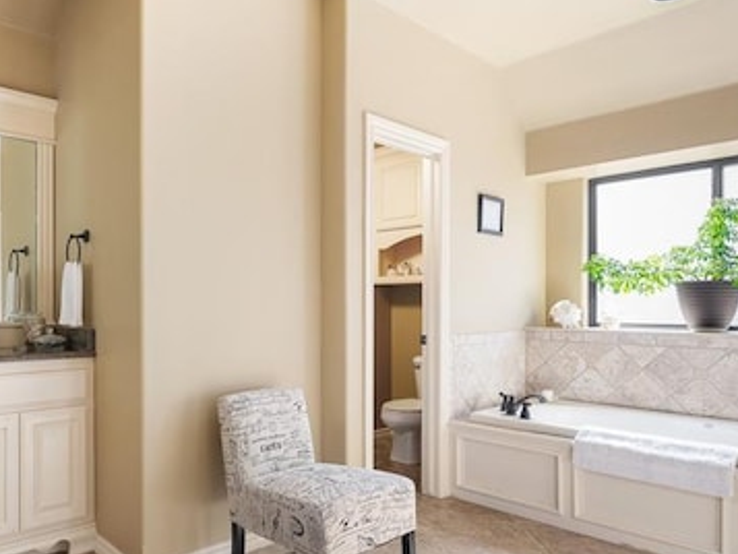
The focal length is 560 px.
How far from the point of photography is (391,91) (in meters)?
3.23

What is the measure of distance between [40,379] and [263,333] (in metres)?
1.05

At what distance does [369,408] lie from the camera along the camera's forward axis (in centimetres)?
297

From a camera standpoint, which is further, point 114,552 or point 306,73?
point 306,73

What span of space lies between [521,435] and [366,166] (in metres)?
1.72

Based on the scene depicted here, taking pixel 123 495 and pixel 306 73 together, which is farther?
pixel 306 73

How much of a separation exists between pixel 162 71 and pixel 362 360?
5.54 feet

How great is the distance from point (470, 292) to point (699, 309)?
1.31m

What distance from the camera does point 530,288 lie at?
4402 millimetres

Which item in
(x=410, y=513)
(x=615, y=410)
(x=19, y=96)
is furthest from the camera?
(x=615, y=410)

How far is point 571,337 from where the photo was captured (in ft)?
13.8

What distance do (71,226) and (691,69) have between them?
3603mm

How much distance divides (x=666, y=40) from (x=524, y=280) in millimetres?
1630

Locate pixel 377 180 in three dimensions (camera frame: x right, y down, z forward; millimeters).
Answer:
(18, -756, 4587)

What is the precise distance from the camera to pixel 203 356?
92.7 inches

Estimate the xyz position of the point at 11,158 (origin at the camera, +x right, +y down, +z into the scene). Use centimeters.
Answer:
(-185, -62, 261)

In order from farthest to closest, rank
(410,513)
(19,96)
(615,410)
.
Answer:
1. (615,410)
2. (19,96)
3. (410,513)

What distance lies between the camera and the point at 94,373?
242 centimetres

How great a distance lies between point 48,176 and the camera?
2724mm

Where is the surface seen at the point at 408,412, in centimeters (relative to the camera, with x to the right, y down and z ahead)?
(24, 96, 398)

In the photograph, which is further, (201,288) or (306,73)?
(306,73)

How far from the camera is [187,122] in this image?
2349 millimetres

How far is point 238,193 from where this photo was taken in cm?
255
